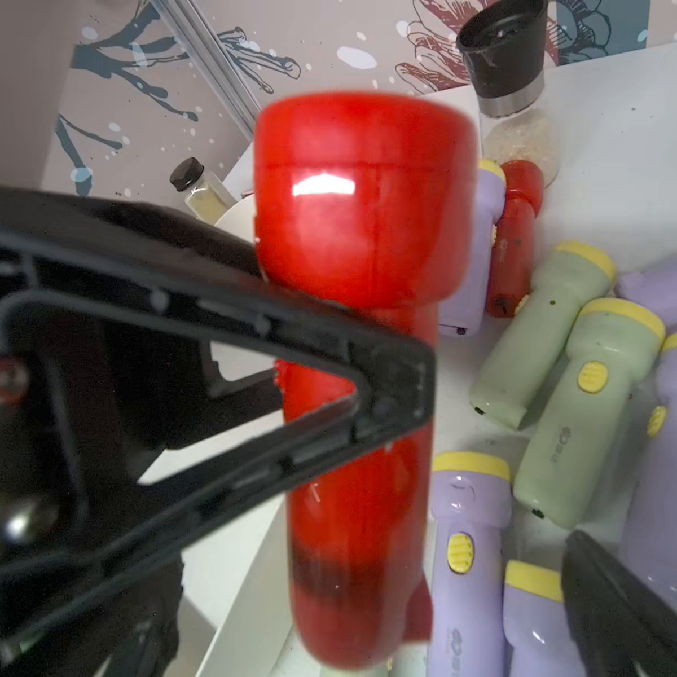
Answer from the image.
Question: To aim straight at the red flashlight near [365, 163], how far up or down in the gripper's own frame should the gripper travel, in cm?
Answer: You need 8.4 centimetres up.

